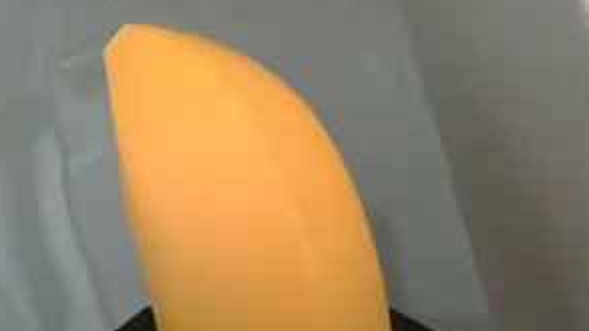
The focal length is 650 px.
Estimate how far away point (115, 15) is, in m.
0.14
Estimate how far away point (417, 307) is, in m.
0.13
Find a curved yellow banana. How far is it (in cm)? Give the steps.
Position in the image: (244, 211)
Endpoints: (155, 311), (383, 292)
Span in the image = √((383 - 155)² + (311 - 292)²) = 229 px
Physical span ≈ 3.0 cm
Distance = focal length · physical span / span in the image = 650 · 3.0 / 229 = 8.5 cm
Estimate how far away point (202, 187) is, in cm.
8.2
